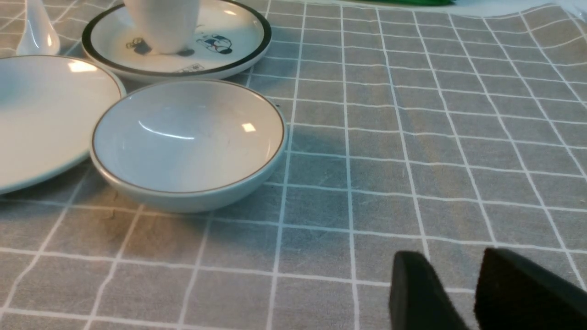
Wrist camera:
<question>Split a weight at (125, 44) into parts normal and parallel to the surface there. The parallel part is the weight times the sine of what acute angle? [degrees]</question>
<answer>approx. 8°</answer>
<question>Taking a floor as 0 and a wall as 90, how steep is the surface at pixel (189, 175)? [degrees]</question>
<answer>approx. 10°</answer>
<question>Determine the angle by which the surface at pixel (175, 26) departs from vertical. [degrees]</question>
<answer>approx. 2°</answer>
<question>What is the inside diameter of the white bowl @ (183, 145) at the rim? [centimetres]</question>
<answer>approx. 11.6 cm</answer>
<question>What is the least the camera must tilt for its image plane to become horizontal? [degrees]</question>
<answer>approx. 47°</answer>
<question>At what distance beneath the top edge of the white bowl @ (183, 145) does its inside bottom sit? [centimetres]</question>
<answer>approx. 3.1 cm</answer>
